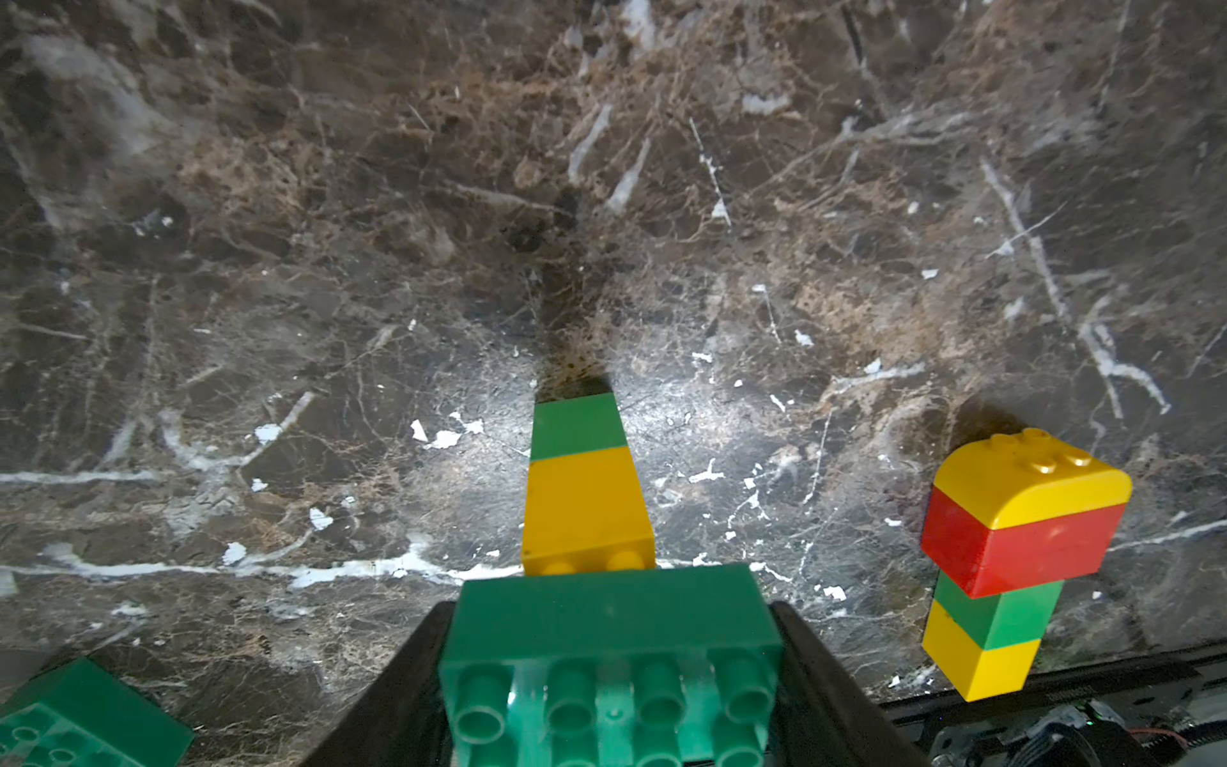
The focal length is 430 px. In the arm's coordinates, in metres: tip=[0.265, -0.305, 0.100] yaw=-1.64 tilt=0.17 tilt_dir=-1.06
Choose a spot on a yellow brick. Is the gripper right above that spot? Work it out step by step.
Yellow brick: at (585, 512)
Spot straight below the gripper: (608, 626)
Gap right in the image ≈ -0.003 m
Gap up in the image ≈ 0.012 m
Image right, in the arm's axes = (cos(yaw), sin(yaw)) = (cos(-1.64), sin(-1.64)) = (-0.069, -0.998)
Image up, in the arm's axes = (-sin(yaw), cos(yaw)) = (0.998, -0.069)
Move = gap right × image right + gap up × image up = -0.003 × (-0.069, -0.998) + 0.012 × (0.998, -0.069) = (0.012, 0.002) m
Target = tip + move = (0.265, -0.305) + (0.012, 0.002) = (0.277, -0.303) m
Distance to move = √(0.012² + 0.002²) = 0.012 m
Lined up (within 0.02 m)? 0.012 < 0.02, so yes
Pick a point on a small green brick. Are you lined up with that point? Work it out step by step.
Small green brick: at (1007, 619)
Spot straight below the gripper: (608, 626)
Gap right in the image ≈ 0.202 m
Gap up in the image ≈ -0.093 m
Image right, in the arm's axes = (cos(yaw), sin(yaw)) = (cos(-1.64), sin(-1.64)) = (-0.069, -0.998)
Image up, in the arm's axes = (-sin(yaw), cos(yaw)) = (0.998, -0.069)
Move = gap right × image right + gap up × image up = 0.202 × (-0.069, -0.998) + (-0.093) × (0.998, -0.069) = (-0.107, -0.195) m
Target = tip + move = (0.265, -0.305) + (-0.107, -0.195) = (0.158, -0.500) m
Distance to move = √((-0.107)² + (-0.195)²) = 0.222 m
Lined up (within 0.02 m)? 0.222 ≥ 0.02, so no
